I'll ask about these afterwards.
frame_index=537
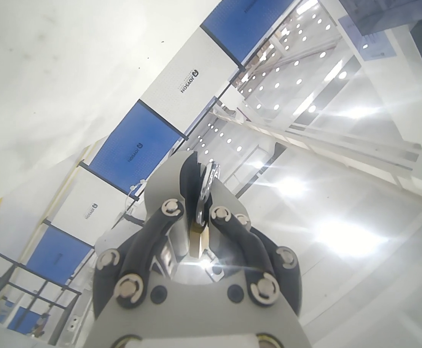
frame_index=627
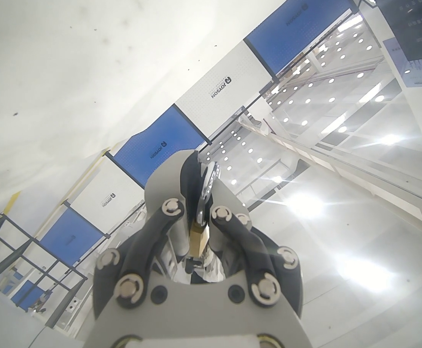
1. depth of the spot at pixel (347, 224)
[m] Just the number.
5.00
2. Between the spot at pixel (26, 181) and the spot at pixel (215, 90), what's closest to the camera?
spot at pixel (26, 181)
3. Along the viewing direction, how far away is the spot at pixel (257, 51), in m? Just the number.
2.58
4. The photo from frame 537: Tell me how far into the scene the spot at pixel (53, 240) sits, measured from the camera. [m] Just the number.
3.86
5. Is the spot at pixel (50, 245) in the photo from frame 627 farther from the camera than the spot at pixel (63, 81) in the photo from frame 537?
Yes.
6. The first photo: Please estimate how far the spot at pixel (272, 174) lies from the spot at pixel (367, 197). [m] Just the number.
2.74
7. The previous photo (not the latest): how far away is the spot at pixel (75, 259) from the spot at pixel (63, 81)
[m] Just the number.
5.49
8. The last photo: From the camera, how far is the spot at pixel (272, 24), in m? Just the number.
2.45
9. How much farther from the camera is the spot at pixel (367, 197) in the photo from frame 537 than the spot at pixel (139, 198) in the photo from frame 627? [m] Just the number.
0.86
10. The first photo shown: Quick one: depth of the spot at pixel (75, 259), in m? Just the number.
4.14
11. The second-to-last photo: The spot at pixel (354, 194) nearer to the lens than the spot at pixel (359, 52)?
No.
